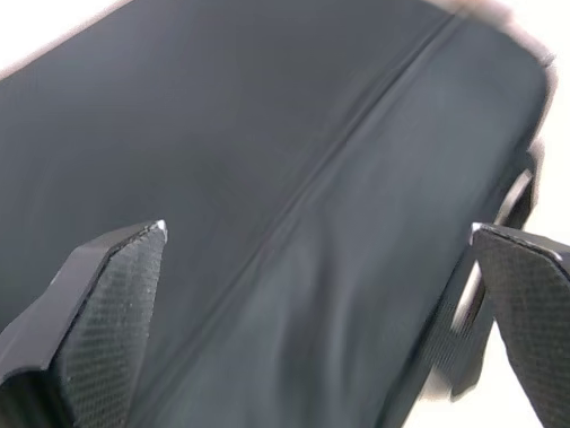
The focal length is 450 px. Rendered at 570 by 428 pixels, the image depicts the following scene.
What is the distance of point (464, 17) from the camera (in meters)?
0.36

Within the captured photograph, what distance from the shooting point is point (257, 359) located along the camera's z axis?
21.4 centimetres

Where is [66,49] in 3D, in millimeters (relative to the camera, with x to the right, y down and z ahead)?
(-156, -117, 306)

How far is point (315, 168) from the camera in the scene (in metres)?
0.28

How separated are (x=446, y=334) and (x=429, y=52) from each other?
0.703 feet

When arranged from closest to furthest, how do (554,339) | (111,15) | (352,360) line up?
(554,339) → (352,360) → (111,15)

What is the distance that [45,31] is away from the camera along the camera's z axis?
313 mm

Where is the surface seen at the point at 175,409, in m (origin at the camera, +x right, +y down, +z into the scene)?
(-0.048, 0.086, 0.198)

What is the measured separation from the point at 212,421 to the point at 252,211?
0.359 feet

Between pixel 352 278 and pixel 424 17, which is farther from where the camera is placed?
pixel 424 17

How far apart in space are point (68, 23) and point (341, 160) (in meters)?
0.23

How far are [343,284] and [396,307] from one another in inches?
1.17

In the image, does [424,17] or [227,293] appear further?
[424,17]

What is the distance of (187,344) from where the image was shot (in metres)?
0.21

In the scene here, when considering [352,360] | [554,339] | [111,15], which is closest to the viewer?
[554,339]

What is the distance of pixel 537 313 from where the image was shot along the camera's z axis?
8.0 cm

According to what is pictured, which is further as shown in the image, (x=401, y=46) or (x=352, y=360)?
(x=401, y=46)

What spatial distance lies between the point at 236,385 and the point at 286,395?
2.3 cm

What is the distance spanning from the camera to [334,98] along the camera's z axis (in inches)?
12.06

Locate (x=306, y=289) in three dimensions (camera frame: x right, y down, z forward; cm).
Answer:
(1.1, 3.9, 23.5)

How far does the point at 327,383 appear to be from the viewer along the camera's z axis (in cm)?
21.2

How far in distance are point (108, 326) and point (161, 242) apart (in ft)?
0.10

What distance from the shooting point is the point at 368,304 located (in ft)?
0.77
